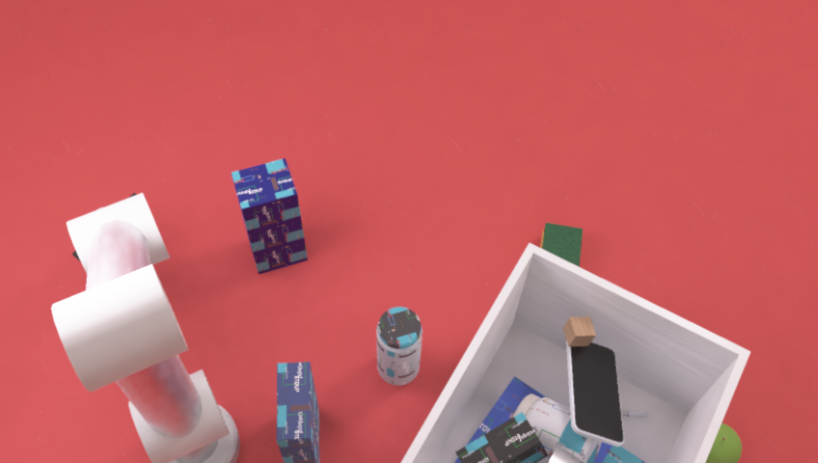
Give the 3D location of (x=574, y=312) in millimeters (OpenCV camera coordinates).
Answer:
(225, 109, 1232)

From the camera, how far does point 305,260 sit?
1401mm

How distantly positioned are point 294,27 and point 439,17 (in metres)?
0.265

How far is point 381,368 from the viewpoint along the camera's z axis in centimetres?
127.5

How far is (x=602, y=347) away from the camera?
3.939 feet

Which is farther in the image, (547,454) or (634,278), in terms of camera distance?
(634,278)

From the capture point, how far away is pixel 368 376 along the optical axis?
131.0cm

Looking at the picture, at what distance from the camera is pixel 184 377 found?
0.997 metres

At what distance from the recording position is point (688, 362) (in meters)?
1.179

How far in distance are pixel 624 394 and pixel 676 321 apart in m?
0.218

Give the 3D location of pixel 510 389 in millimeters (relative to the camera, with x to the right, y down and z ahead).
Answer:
(139, 215, 1235)

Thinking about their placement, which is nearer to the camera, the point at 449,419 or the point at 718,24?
the point at 449,419

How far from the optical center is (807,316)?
1.374 m

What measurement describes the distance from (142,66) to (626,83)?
33.50 inches

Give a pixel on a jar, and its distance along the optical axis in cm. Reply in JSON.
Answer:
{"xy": [398, 345], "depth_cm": 118.1}

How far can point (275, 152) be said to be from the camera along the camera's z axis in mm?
1504

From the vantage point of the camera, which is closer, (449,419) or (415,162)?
(449,419)

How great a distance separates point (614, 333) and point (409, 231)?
1.233 feet
